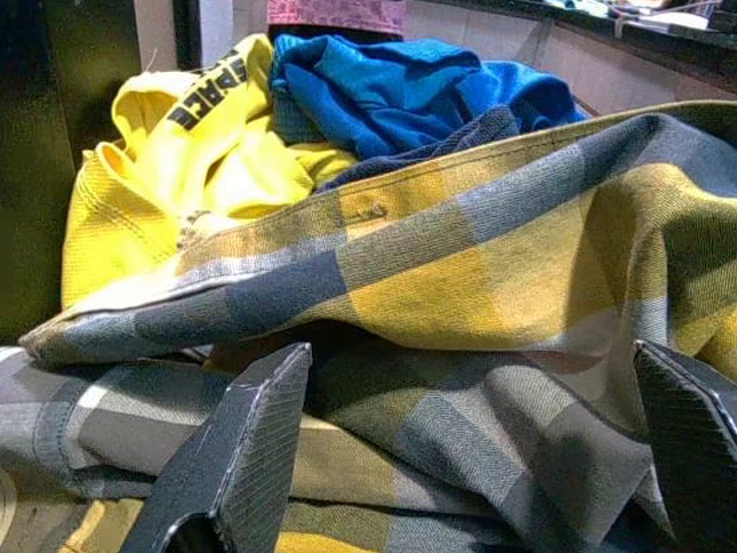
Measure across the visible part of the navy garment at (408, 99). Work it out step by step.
Physical size ≈ 21.6 cm
Endpoints: (272, 94), (575, 107)
Size in pixels = √((575 - 272)² + (107 - 94)²) = 303 px
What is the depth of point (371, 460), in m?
0.159
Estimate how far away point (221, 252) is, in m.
0.189
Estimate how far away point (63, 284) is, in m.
0.257
